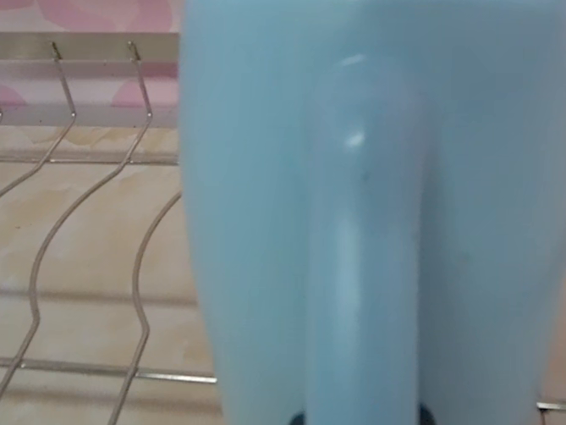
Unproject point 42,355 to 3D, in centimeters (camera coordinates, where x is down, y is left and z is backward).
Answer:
(4.9, 9.0, -24.3)

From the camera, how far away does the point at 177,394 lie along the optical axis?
0.729ft

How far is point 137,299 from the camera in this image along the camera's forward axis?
0.247 metres

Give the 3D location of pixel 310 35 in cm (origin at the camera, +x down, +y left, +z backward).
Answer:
(-2.1, -0.4, -6.9)

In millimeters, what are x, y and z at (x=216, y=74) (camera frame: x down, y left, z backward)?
(-19, 9, -80)

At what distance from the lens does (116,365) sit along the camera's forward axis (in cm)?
23.4

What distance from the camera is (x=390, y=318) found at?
2.56 inches

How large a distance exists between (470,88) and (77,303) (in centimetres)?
21.8

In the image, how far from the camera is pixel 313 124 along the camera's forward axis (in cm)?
6.9

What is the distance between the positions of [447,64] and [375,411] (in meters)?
0.039

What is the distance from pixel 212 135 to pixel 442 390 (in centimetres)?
5.2

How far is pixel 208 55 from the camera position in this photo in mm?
81

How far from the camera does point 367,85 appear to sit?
0.215 feet

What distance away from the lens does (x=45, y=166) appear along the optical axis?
12.30 inches

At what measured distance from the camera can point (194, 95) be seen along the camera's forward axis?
0.283 ft
